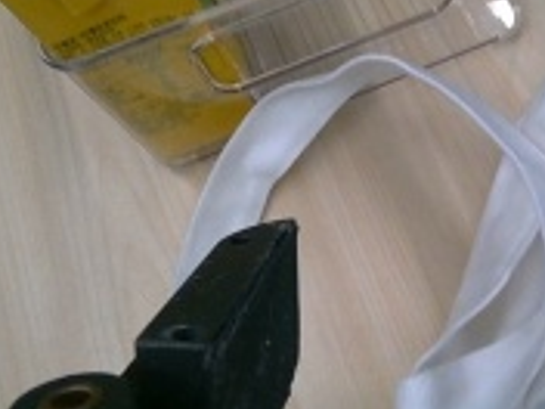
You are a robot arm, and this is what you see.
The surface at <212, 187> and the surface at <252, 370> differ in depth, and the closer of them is the surface at <252, 370>.
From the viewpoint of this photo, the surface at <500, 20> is 25.3 centimeters away.
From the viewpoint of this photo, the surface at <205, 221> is 24.1 centimeters away.
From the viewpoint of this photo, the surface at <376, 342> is 22.7 centimeters away.
